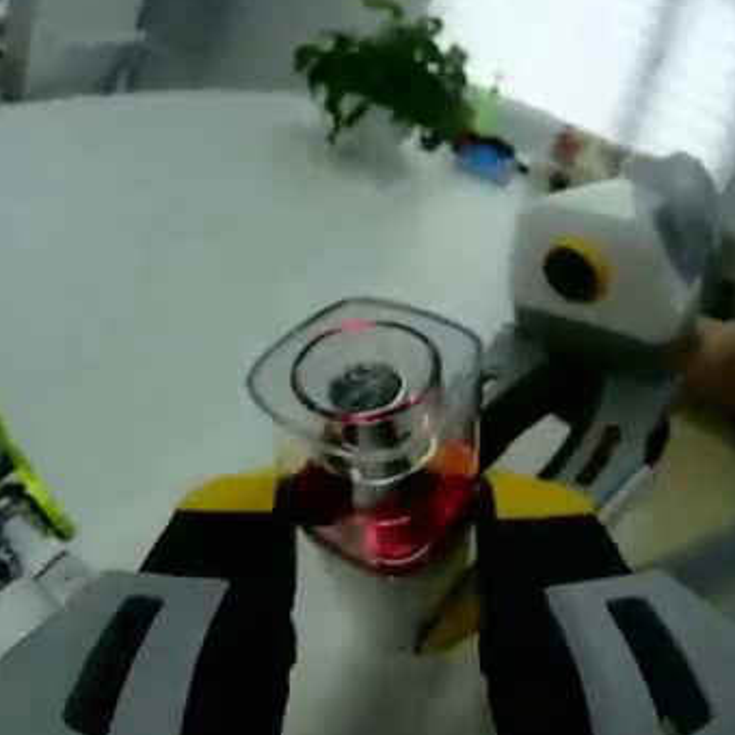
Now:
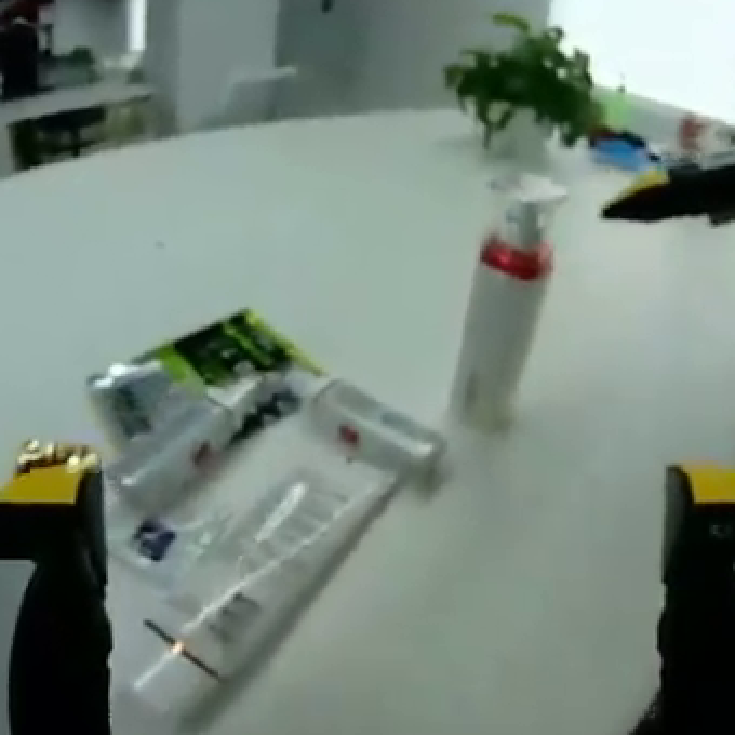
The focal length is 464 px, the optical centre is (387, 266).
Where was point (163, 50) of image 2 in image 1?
[24, 3]
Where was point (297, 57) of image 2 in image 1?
[155, 21]
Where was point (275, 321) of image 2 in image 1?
[10, 416]
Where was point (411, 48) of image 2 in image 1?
[280, 24]
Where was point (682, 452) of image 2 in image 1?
hidden
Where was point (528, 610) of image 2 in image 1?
out of view
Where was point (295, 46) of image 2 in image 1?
[157, 10]
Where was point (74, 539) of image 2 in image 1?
on the gripper
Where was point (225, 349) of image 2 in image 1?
out of view
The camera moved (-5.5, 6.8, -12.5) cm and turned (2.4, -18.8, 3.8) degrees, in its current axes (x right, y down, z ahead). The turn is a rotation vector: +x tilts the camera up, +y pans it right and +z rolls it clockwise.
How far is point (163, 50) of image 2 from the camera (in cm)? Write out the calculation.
In image 1: (24, 3)
Lens distortion: too large to triangulate
Depth ≈ 246.8 cm
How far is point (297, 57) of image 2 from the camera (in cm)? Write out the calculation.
In image 1: (155, 21)
Lens distortion: too large to triangulate
Depth ≈ 353.5 cm
